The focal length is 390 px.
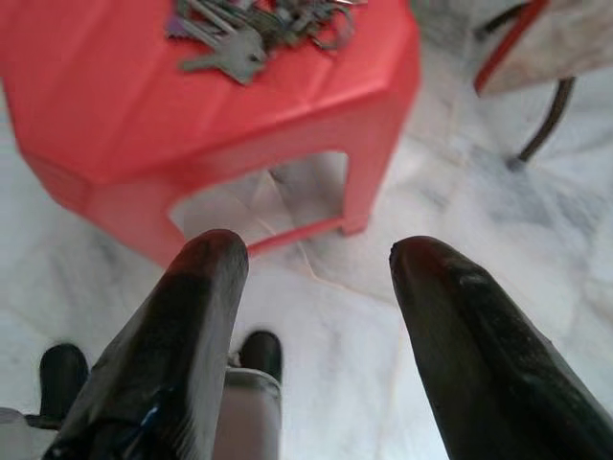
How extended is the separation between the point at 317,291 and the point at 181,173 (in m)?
0.453

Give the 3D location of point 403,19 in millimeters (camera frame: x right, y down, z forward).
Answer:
(64, -135, 255)

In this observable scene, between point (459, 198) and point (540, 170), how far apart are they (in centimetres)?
16.7

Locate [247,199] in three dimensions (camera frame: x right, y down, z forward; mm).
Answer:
(-103, -44, 680)

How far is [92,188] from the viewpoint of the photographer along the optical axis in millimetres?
231

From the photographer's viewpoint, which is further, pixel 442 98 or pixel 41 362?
pixel 442 98

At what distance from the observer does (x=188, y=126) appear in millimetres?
237

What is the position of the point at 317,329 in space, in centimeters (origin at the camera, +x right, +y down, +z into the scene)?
(1.8, 17.2, 64.2)

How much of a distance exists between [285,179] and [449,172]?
29.7cm

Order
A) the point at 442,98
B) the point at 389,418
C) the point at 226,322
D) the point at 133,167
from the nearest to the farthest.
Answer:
the point at 226,322, the point at 133,167, the point at 389,418, the point at 442,98

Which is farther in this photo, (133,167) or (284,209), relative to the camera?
(284,209)

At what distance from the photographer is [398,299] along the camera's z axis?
10.0 cm

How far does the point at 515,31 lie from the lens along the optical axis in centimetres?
36.6

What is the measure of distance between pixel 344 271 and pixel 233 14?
18.89 inches

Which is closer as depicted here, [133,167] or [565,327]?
[133,167]

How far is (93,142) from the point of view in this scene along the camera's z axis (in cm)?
23.5

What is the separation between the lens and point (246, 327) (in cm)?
64.0

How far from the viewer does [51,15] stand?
248 millimetres

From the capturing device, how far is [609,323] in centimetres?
66.6

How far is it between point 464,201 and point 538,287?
0.642 ft

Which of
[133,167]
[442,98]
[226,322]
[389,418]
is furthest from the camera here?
[442,98]

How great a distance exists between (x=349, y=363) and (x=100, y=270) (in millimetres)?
444

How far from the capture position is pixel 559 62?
1.376 feet
